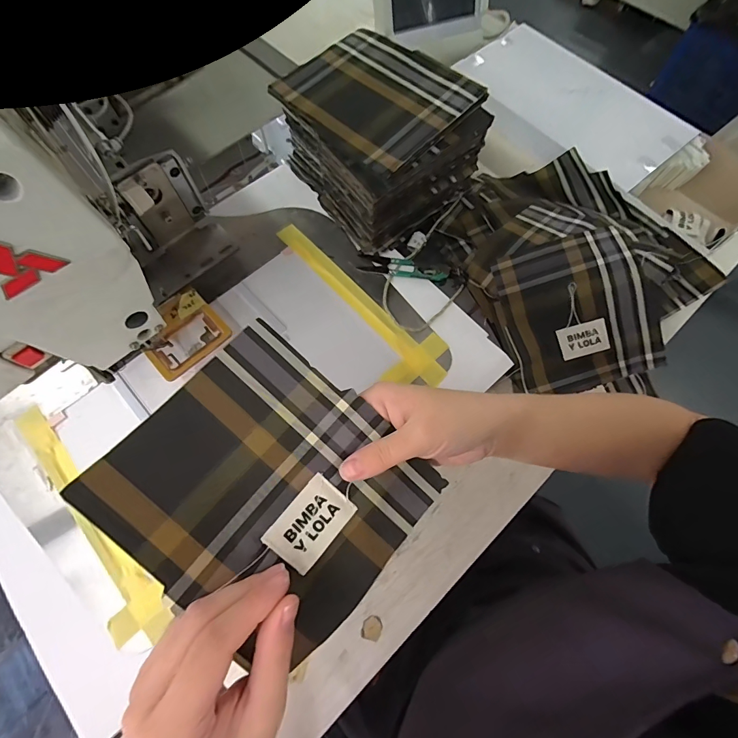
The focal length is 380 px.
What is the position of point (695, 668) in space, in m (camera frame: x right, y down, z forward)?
(0.161, 0.148, 0.190)

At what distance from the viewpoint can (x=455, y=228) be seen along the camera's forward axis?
1.509 ft

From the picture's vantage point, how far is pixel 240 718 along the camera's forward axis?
0.590 ft

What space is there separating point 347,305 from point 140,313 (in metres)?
0.204

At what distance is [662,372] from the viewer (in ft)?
6.013

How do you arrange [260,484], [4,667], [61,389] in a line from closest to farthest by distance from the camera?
[260,484] → [4,667] → [61,389]

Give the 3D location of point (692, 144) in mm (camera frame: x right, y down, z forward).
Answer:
(407, -282, 485)

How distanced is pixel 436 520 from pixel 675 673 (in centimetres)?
19.9

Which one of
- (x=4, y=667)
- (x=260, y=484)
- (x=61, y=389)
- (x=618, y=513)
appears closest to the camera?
(x=260, y=484)

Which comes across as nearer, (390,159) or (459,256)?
(390,159)

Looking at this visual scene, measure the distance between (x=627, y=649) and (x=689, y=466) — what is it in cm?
15.6

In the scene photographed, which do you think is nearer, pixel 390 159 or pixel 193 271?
pixel 390 159

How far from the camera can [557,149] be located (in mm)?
494

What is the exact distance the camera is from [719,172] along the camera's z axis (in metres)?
0.509

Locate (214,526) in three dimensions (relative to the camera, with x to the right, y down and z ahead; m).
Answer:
(-0.087, 0.089, 0.217)

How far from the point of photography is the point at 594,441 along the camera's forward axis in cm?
30.6

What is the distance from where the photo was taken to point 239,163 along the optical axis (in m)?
0.514

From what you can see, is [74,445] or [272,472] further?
[74,445]

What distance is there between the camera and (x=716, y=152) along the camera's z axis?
49.0 cm

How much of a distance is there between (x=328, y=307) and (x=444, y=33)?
0.462 metres

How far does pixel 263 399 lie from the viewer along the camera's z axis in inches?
9.36

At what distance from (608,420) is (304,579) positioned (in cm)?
25.4
